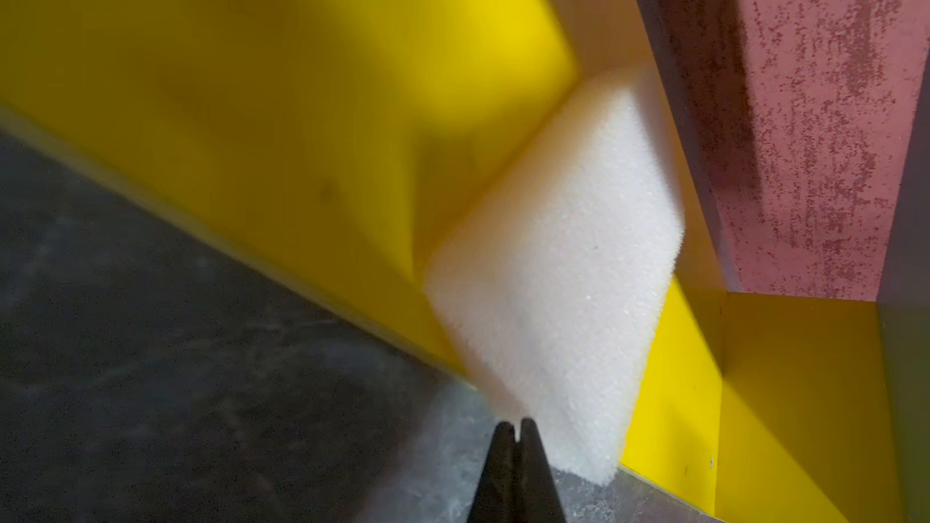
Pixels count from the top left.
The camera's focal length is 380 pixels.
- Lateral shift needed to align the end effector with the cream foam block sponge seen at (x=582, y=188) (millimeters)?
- Right 20 mm.
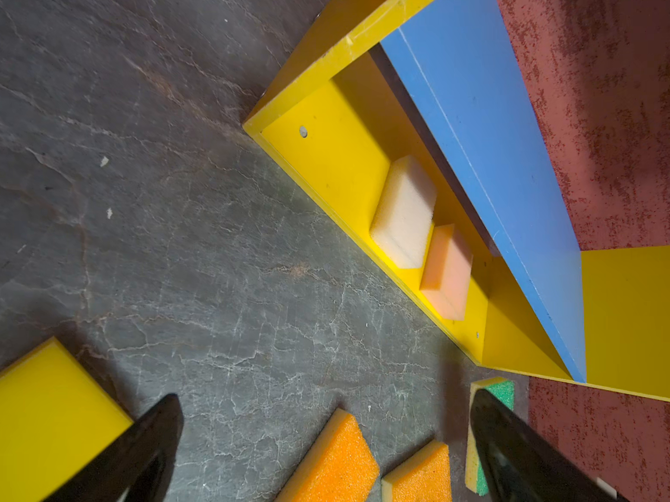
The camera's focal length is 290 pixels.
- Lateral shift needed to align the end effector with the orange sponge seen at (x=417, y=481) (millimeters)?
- Right 101 mm.
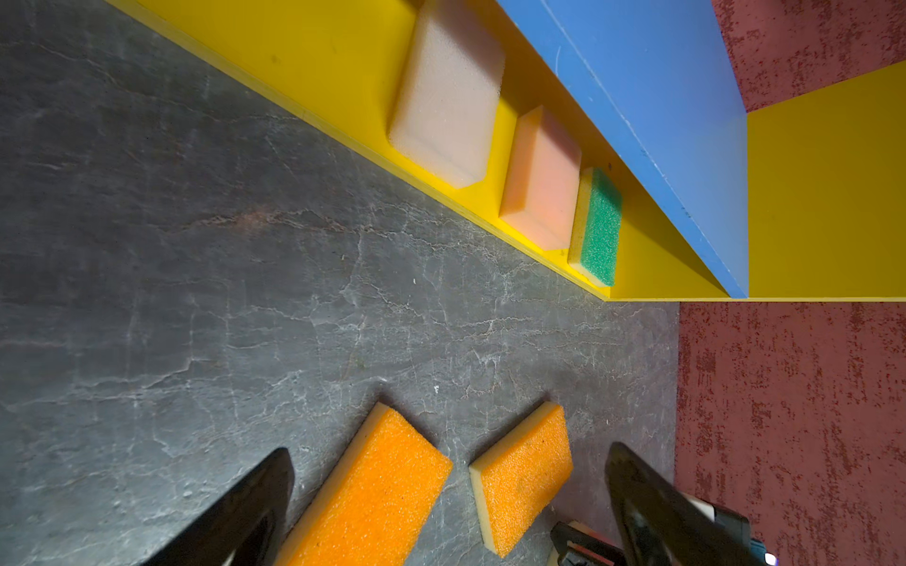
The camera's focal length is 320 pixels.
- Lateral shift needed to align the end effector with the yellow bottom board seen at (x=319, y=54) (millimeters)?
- Left 75 mm.
